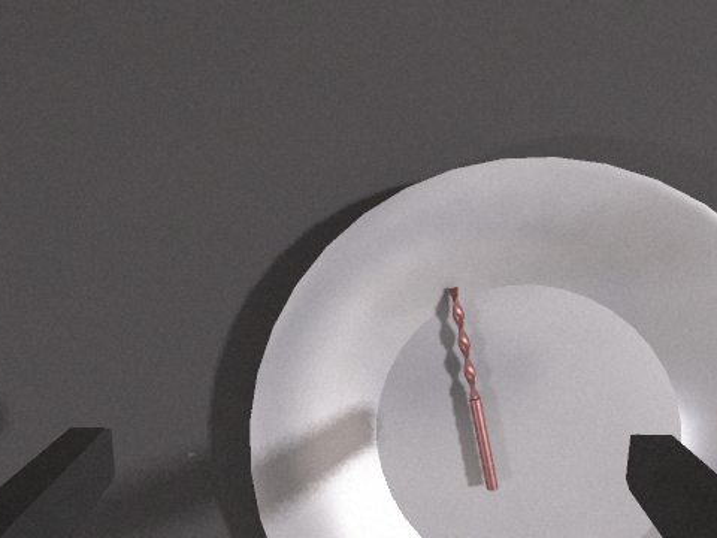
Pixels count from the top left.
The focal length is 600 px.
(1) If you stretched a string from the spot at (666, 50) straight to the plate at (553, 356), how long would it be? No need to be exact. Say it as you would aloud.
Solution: Nine centimetres.
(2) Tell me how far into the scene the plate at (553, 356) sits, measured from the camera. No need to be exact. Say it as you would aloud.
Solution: Sixteen centimetres.
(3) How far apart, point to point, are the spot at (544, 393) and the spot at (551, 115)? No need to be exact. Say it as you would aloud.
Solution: Seven centimetres.
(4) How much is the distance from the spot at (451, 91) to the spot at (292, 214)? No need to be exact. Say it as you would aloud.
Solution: Six centimetres.
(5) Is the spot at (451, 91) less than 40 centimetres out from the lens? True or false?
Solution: True.
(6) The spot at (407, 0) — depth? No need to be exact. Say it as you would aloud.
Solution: Seventeen centimetres.
